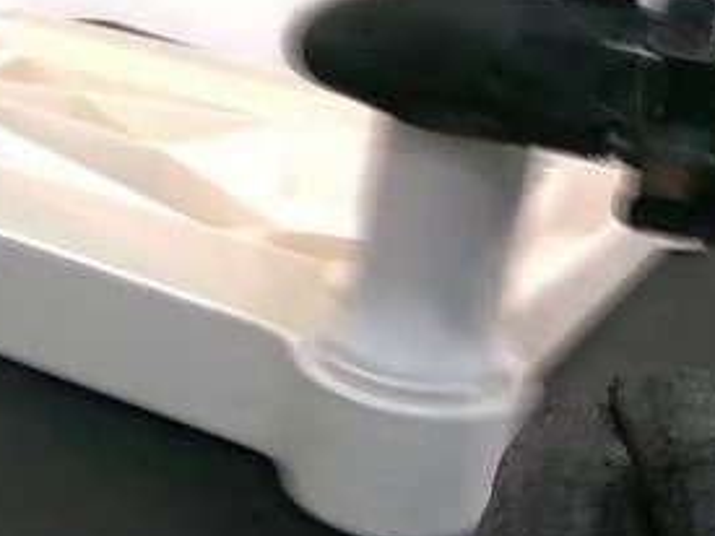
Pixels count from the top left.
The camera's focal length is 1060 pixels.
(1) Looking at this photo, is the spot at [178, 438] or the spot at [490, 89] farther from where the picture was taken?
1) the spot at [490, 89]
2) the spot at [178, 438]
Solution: 2) the spot at [178, 438]
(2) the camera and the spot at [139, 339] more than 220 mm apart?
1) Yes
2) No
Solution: 1) Yes
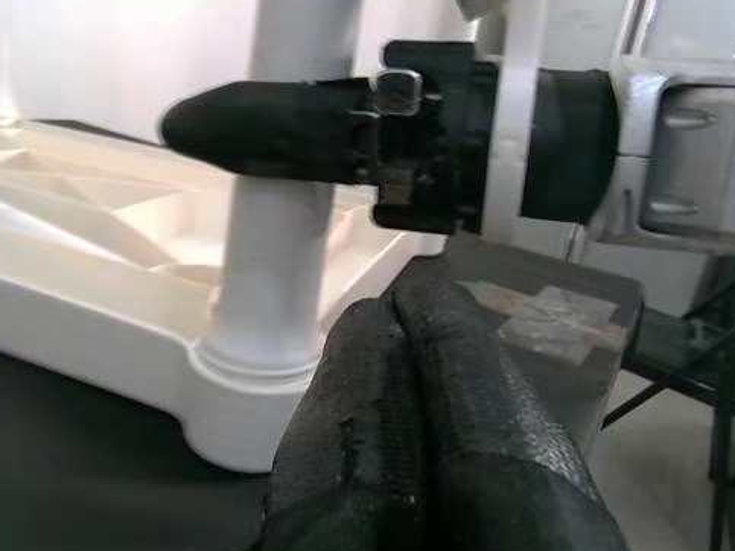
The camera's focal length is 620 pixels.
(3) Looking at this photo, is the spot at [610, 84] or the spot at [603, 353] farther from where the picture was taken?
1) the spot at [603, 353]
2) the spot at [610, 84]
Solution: 1) the spot at [603, 353]
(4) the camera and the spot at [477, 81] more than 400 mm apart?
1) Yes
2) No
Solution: 2) No
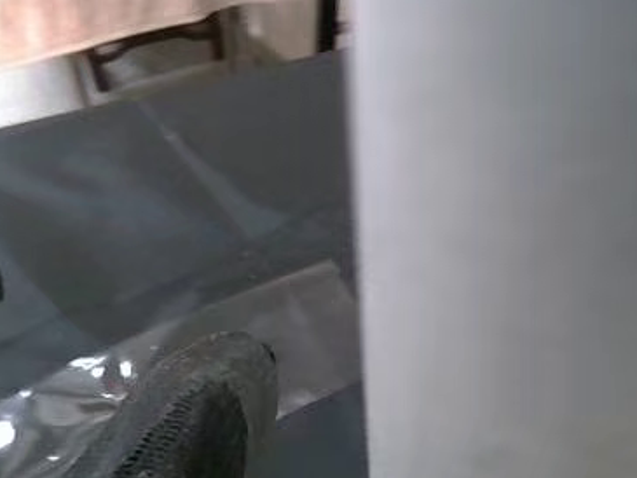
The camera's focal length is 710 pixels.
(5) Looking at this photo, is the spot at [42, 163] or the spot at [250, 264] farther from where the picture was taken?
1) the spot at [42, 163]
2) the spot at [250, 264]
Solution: 1) the spot at [42, 163]
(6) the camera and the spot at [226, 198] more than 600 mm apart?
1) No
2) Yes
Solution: 1) No
